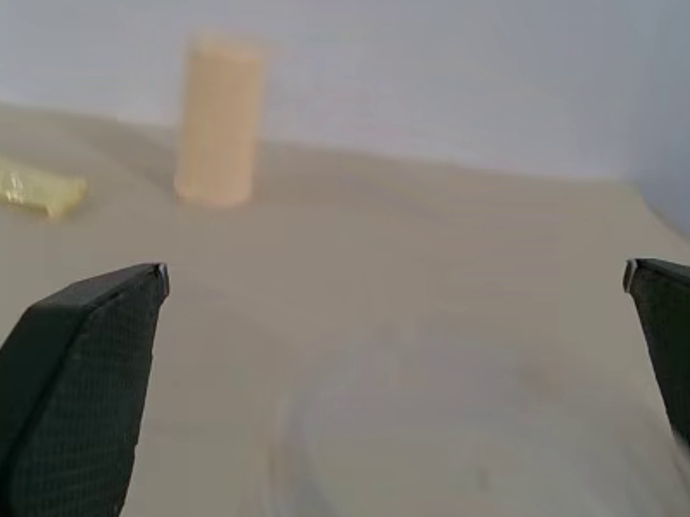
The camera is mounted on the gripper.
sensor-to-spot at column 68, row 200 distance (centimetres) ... 45.5
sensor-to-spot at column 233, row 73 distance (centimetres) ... 48.1
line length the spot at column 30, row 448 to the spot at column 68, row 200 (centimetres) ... 43.0
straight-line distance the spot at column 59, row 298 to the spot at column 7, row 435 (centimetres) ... 2.3
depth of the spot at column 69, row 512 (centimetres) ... 6.8
